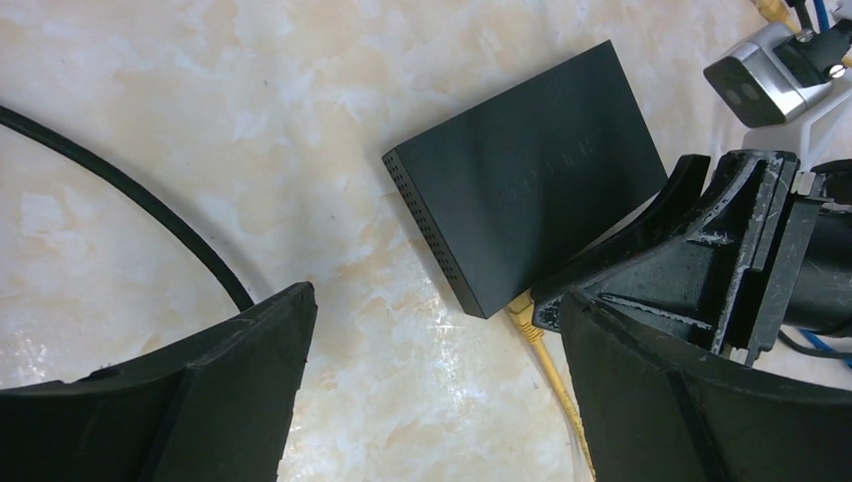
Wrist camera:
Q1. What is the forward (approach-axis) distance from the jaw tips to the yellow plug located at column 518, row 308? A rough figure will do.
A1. about 5 cm

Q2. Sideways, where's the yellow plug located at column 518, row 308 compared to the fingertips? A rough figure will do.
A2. 5 cm right

